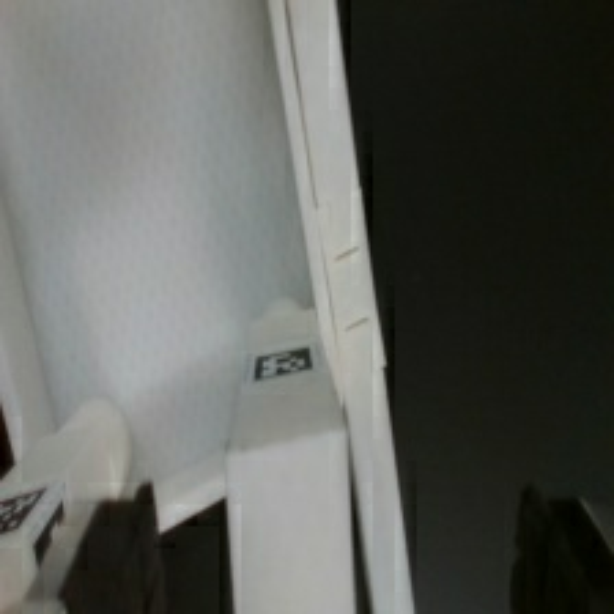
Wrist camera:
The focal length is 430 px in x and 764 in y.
**Say the depth of the spot at pixel (289, 209). Report lengths in metres.**
0.23

**Quick check: how far is the spot at pixel (130, 187) from the spot at pixel (396, 385) (metres)?**
0.15

**depth from camera for the spot at pixel (130, 187)
Report lengths in metres.**
0.22

**Is the spot at pixel (324, 286) more distant from the camera than 0.097 m?**
Yes.

**Is the spot at pixel (396, 385) located more distant from the camera compared to the spot at pixel (344, 475)?**
Yes.

**What's the depth of the spot at pixel (434, 481) in this frame (metres)?**
0.25

